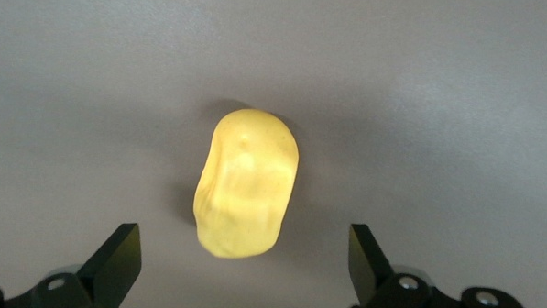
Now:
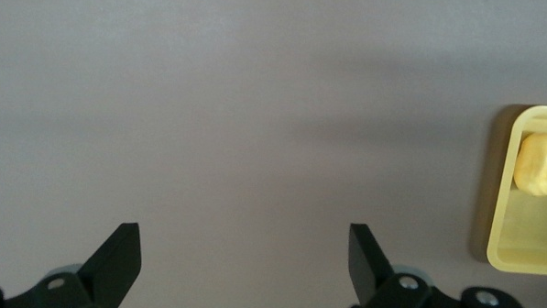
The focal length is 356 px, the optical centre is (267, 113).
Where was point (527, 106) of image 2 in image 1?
out of view
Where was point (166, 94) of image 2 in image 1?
[12, 61]
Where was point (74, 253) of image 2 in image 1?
out of view
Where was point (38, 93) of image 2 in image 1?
out of view
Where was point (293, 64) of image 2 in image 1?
[322, 95]
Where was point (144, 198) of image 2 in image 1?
out of view
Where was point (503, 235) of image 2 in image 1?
out of view
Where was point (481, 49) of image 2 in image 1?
out of view
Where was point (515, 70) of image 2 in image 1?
out of view
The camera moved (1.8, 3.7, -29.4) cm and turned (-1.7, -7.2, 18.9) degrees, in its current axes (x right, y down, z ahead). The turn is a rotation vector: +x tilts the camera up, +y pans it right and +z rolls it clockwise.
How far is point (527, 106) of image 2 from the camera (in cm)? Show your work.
Same point in image 1: out of view, so can't triangulate
Depth ≈ 51.0 cm
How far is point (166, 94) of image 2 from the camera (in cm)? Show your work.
Same point in image 1: (12, 61)
Lens distortion: small
Without the rotation = (12, 61) rotated by (1.7, 7.2, -18.9) degrees = (69, 127)
Disparity in x = 69 − 166 = -97 px
Pixels from centre = 69 − 267 = -198 px
Depth = (focal length × move right − pixels from centre × move ahead) ÷ disparity = (356 × 1.8 − (-198) × (-29.4)) ÷ (-97) = (640.8 − 5821.2) ÷ (-97) = -5180.4 ÷ (-97) = 53.4 cm
